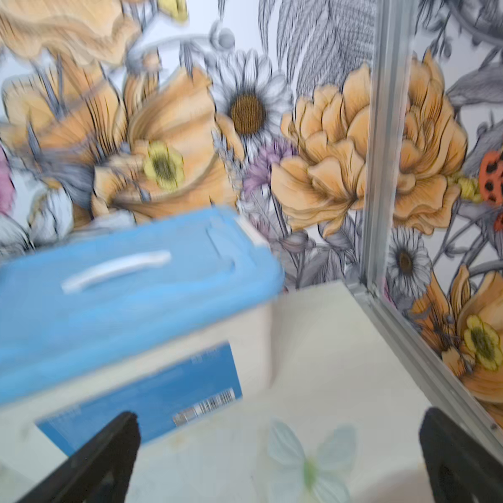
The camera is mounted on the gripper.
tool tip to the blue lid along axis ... 138mm.
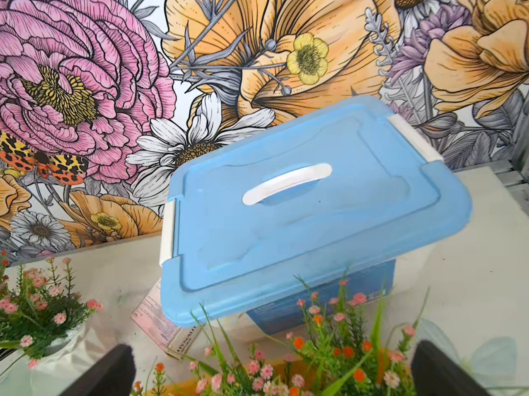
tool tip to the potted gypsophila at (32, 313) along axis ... 168mm.
